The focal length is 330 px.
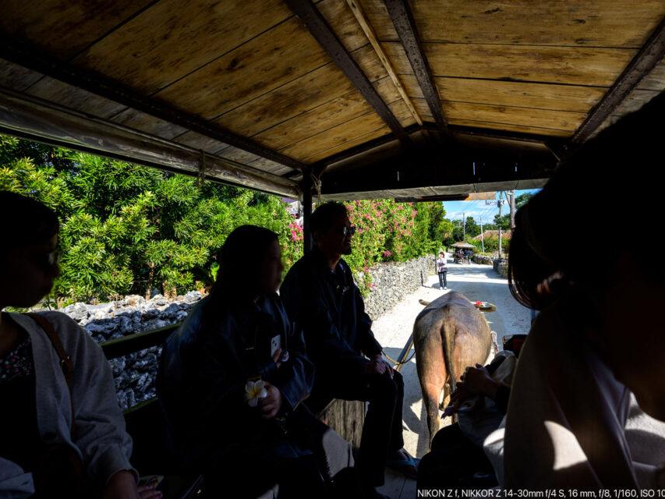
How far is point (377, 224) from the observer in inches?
436

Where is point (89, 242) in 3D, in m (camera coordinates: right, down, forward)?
(-4.98, -0.15, 6.60)

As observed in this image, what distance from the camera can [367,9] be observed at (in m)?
1.57

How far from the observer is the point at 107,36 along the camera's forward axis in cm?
136

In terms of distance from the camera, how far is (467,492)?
116 cm

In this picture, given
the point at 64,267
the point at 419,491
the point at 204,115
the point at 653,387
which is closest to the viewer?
the point at 653,387

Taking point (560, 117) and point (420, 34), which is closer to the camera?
point (420, 34)

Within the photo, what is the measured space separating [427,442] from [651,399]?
3.86 meters

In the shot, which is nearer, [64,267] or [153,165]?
[153,165]

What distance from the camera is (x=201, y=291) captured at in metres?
7.81

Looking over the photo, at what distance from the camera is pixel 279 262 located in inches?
80.5

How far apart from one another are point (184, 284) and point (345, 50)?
7.89m

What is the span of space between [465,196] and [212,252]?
683cm

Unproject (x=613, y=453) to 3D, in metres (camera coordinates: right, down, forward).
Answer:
(0.57, 0.42, 0.69)

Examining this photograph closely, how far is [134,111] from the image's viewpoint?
6.31 feet

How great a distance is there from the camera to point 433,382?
4012 mm

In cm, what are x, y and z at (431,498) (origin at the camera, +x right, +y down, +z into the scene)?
(37, 95, 126)

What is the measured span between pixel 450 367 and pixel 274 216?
23.2ft

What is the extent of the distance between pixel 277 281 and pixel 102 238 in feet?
21.9

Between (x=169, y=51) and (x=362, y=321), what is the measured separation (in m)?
2.53

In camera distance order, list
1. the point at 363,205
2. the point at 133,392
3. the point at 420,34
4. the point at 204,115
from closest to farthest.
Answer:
the point at 420,34, the point at 204,115, the point at 133,392, the point at 363,205

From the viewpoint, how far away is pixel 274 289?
2.02 metres
